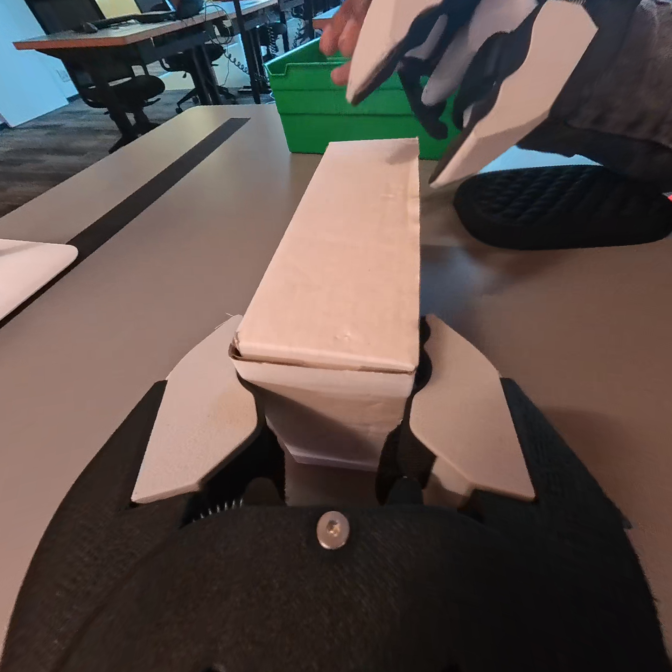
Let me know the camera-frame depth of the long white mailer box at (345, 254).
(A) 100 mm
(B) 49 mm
(A) 100 mm
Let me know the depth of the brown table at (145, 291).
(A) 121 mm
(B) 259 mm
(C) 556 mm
(B) 259 mm
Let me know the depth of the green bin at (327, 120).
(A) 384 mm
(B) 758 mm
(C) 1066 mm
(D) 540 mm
(A) 384 mm
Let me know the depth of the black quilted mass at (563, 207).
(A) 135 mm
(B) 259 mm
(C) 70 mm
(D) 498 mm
(B) 259 mm
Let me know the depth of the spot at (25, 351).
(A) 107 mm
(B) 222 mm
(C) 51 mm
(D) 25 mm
(B) 222 mm
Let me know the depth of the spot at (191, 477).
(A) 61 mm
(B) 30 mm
(A) 61 mm
